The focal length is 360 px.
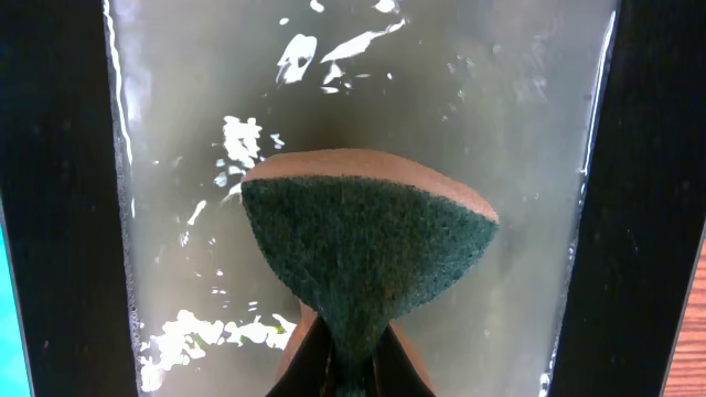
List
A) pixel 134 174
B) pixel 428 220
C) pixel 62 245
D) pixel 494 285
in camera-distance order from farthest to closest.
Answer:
pixel 494 285 → pixel 134 174 → pixel 62 245 → pixel 428 220

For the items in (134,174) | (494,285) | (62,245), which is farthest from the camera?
(494,285)

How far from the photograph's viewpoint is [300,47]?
0.117 m

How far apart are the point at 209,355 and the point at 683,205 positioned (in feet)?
0.555

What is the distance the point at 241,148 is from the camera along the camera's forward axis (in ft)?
0.402

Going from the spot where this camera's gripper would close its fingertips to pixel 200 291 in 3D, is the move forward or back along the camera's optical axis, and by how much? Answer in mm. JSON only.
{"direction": "forward", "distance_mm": 38}

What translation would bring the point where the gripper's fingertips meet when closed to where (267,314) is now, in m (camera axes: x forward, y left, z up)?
(0.043, 0.032, -0.011)

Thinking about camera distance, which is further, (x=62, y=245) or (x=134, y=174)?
(x=134, y=174)

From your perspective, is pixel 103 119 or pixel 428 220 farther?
pixel 103 119

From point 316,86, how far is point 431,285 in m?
0.076

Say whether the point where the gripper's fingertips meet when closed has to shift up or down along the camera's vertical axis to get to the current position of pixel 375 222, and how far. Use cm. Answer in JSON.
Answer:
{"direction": "up", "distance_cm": 3.0}

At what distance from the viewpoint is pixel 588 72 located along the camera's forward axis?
12.9 cm

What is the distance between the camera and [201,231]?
127 millimetres

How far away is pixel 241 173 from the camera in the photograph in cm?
12.4

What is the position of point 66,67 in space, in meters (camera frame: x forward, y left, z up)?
(0.098, 0.078, 0.036)

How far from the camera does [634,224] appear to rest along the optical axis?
4.77 inches

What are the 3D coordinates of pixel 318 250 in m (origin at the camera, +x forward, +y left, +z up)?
(0.076, 0.007, -0.011)

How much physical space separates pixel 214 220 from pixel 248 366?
6.2cm

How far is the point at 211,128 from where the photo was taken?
0.120m

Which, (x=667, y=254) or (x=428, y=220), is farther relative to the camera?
(x=667, y=254)

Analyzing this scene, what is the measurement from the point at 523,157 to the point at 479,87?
0.032 m

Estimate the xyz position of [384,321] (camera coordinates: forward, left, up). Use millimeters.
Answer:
(77, -8, -27)

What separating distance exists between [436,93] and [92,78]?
109 mm

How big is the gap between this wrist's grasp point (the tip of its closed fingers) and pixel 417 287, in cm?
2.7

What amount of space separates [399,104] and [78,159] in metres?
0.101

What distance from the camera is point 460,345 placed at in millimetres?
150

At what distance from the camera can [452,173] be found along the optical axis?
13.3cm
